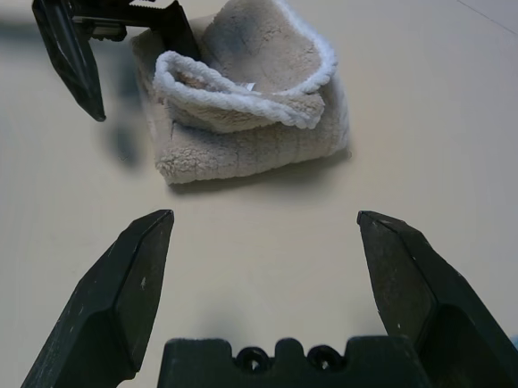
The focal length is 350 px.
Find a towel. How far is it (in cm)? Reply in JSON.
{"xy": [261, 106], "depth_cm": 18.3}
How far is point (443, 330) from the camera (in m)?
0.076
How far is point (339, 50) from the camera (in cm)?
33.8
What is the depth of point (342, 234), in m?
0.209
